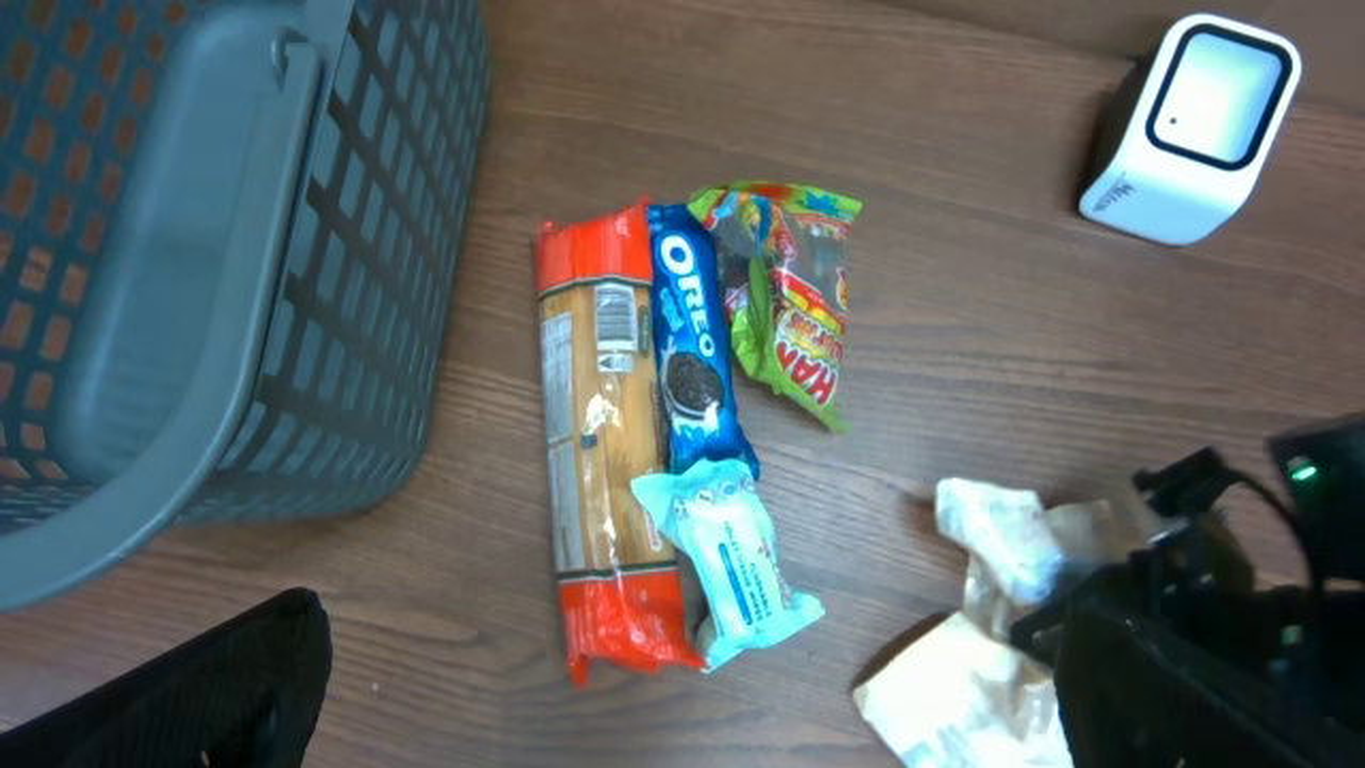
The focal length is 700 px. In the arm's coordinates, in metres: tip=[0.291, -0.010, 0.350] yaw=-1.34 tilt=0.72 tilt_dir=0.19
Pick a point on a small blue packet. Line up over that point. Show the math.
Small blue packet: pixel (689, 327)
Going straight down, the gripper lands at: (657, 588)
Offset right in the image ≈ 0.017 m
Offset up in the image ≈ 0.163 m
Image right, in the arm's axes = (cos(yaw), sin(yaw)) = (cos(-1.34), sin(-1.34)) = (0.229, -0.973)
Image up, in the arm's axes = (-sin(yaw), cos(yaw)) = (0.973, 0.229)
Move = offset right × image right + offset up × image up = 0.017 × (0.229, -0.973) + 0.163 × (0.973, 0.229) = (0.162, 0.021) m
Goal = tip + move = (0.291, -0.010) + (0.162, 0.021) = (0.453, 0.011) m
Distance to move = √(0.162² + 0.021²) = 0.163 m
Lined up already (within 0.02 m)? 0.163 ≥ 0.02, so no
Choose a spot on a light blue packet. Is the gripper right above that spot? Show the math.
Light blue packet: pixel (704, 504)
Going straight down, the gripper lands at: (657, 588)
Offset right in the image ≈ 0.027 m
Offset up in the image ≈ 0.048 m
Image right, in the arm's axes = (cos(yaw), sin(yaw)) = (cos(-1.34), sin(-1.34)) = (0.229, -0.973)
Image up, in the arm's axes = (-sin(yaw), cos(yaw)) = (0.973, 0.229)
Move = offset right × image right + offset up × image up = 0.027 × (0.229, -0.973) + 0.048 × (0.973, 0.229) = (0.053, -0.015) m
Goal = tip + move = (0.291, -0.010) + (0.053, -0.015) = (0.344, -0.025) m
Distance to move = √(0.053² + (-0.015)²) = 0.055 m
Lined up (within 0.02 m)? 0.055 ≥ 0.02, so no
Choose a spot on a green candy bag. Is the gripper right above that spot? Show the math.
Green candy bag: pixel (779, 225)
Going straight down, the gripper lands at: (657, 588)
Offset right in the image ≈ 0.071 m
Offset up in the image ≈ 0.220 m
Image right, in the arm's axes = (cos(yaw), sin(yaw)) = (cos(-1.34), sin(-1.34)) = (0.229, -0.973)
Image up, in the arm's axes = (-sin(yaw), cos(yaw)) = (0.973, 0.229)
Move = offset right × image right + offset up × image up = 0.071 × (0.229, -0.973) + 0.220 × (0.973, 0.229) = (0.230, -0.019) m
Goal = tip + move = (0.291, -0.010) + (0.230, -0.019) = (0.521, -0.029) m
Distance to move = √(0.230² + (-0.019)²) = 0.231 m
Lined up (within 0.02 m)? 0.231 ≥ 0.02, so no
